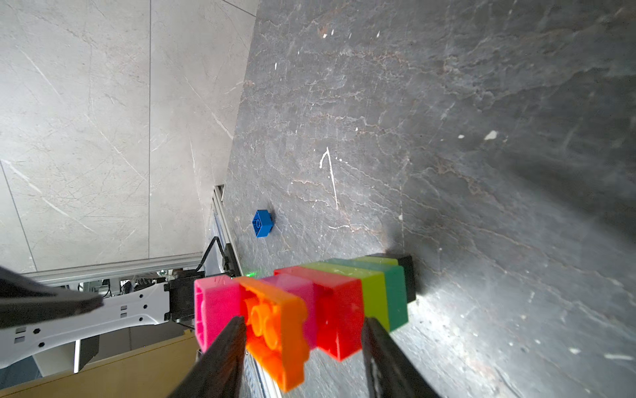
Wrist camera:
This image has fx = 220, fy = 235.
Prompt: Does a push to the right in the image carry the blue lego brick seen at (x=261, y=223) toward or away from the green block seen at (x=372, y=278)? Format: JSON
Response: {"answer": "toward"}

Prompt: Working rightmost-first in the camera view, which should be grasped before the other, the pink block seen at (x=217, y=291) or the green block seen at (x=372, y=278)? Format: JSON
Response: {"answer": "the green block"}

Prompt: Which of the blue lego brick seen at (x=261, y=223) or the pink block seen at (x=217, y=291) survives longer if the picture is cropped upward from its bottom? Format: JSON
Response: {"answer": "the blue lego brick"}

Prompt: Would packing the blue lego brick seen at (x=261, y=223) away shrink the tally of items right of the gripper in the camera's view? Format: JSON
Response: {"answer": "no"}

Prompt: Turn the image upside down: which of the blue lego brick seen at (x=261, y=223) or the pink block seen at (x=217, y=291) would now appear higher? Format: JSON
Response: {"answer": "the pink block"}

